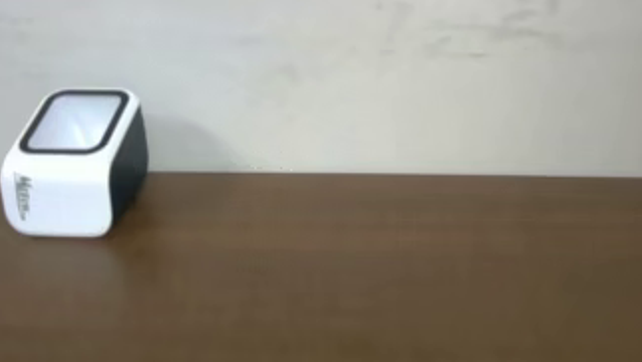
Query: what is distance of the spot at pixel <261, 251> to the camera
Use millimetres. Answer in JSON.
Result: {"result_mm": 499}
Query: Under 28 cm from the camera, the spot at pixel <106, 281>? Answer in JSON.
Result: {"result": false}
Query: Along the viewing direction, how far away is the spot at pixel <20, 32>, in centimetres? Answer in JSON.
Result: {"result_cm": 62}
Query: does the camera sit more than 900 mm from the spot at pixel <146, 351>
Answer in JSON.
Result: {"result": false}
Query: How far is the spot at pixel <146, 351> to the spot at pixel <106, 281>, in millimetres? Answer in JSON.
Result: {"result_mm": 95}
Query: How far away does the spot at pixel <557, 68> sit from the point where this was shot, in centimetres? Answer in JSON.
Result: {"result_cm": 58}
